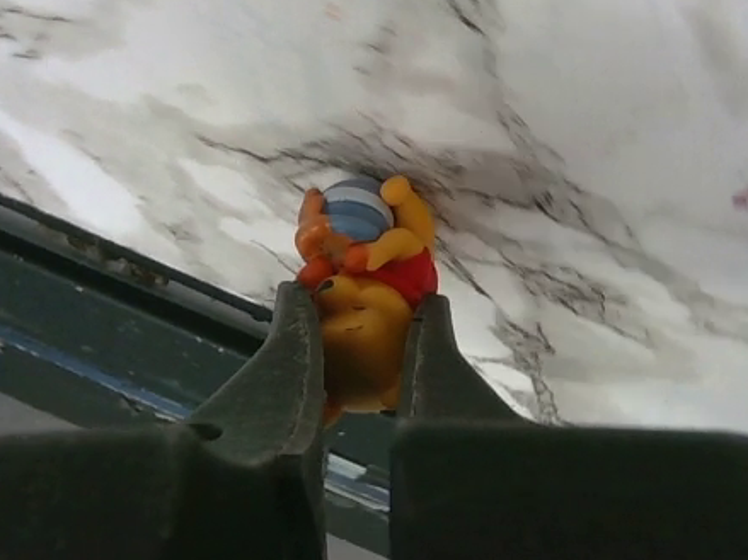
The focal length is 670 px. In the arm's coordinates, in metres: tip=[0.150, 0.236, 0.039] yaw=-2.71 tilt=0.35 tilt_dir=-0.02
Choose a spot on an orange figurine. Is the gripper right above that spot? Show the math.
Orange figurine: at (363, 239)
Spot straight below the gripper: (413, 228)
Gap right in the image: about -0.004 m
Gap up in the image: about 0.015 m
Image right, in the arm's axes = (cos(yaw), sin(yaw)) = (cos(-2.71), sin(-2.71)) = (-0.908, -0.418)
Image up, in the arm's axes = (-sin(yaw), cos(yaw)) = (0.418, -0.908)
Move = gap right * image right + gap up * image up = -0.004 * (-0.908, -0.418) + 0.015 * (0.418, -0.908) = (0.010, -0.012) m
New position = tip + move = (0.150, 0.236) + (0.010, -0.012) = (0.160, 0.224) m
Length of the move = sqrt(0.010^2 + (-0.012)^2) = 0.016 m
Lined up (within 0.02 m)? 0.016 < 0.02, so yes
